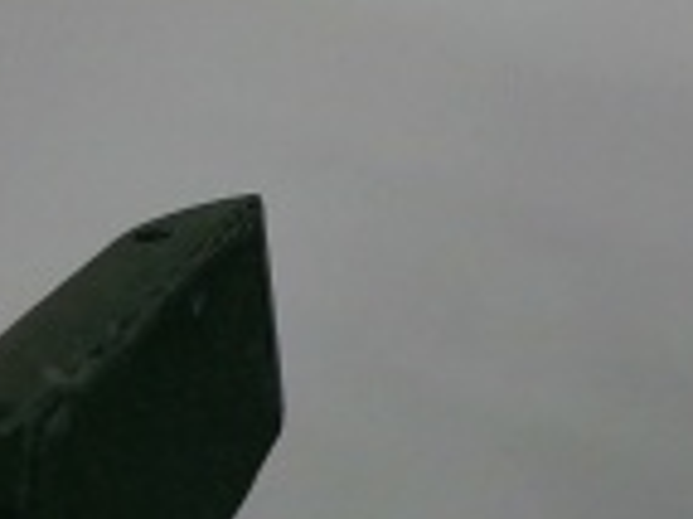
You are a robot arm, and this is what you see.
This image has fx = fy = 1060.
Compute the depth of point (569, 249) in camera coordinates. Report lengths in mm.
161 millimeters
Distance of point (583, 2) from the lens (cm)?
19.1 centimeters
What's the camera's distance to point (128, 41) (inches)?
7.5 inches
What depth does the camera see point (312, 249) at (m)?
0.165 meters
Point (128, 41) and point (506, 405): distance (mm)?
91 millimeters
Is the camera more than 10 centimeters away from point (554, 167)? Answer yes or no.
Yes
